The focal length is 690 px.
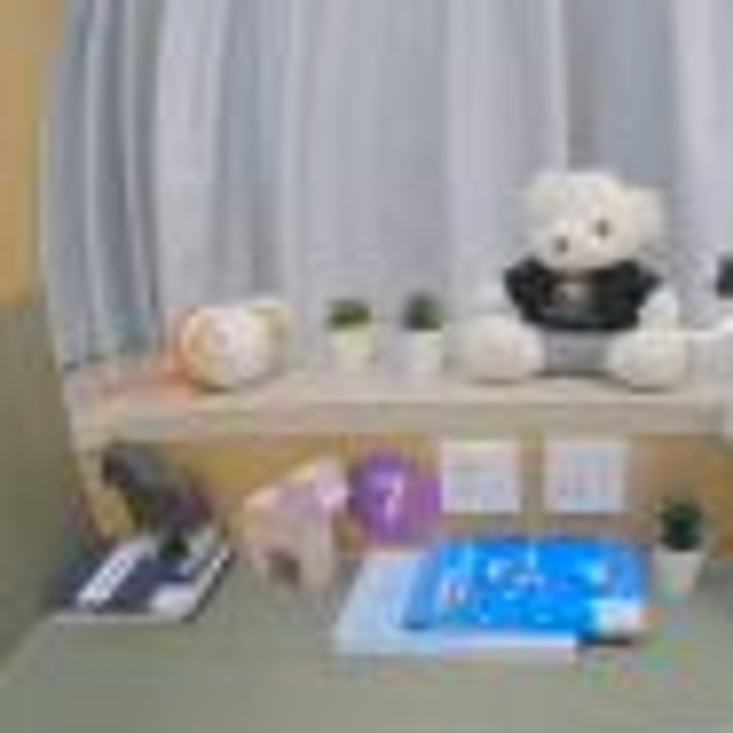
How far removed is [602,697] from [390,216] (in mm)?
917

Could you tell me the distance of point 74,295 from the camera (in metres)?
1.363

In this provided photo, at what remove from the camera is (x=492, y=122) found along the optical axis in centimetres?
105.6

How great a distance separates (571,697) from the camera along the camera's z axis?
53.7cm

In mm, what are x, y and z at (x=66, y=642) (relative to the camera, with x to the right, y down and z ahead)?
(-394, 299, 752)

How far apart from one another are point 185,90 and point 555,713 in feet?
3.705

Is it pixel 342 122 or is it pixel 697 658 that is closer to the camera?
pixel 697 658

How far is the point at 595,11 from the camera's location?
3.349 feet

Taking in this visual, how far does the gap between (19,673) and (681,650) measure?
0.763 m

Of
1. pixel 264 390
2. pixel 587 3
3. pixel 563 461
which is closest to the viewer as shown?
pixel 563 461

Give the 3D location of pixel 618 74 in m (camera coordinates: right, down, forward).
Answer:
(0.369, -0.511, 1.031)

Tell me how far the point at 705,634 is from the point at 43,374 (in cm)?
87.4

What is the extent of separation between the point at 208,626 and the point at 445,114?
2.699 ft

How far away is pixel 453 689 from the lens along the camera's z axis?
0.578 meters

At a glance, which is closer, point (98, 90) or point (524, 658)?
point (524, 658)

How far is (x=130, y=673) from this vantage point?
67.4 centimetres

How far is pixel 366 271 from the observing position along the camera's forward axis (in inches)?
49.93

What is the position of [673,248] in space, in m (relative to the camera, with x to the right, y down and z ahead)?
(0.456, -0.203, 0.993)

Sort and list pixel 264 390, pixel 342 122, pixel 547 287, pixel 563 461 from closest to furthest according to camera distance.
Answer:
pixel 563 461 → pixel 547 287 → pixel 264 390 → pixel 342 122

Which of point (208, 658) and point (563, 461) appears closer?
point (208, 658)

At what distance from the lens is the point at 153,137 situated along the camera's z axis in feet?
3.777

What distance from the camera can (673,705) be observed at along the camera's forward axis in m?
0.501

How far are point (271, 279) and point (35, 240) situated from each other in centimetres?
47.5
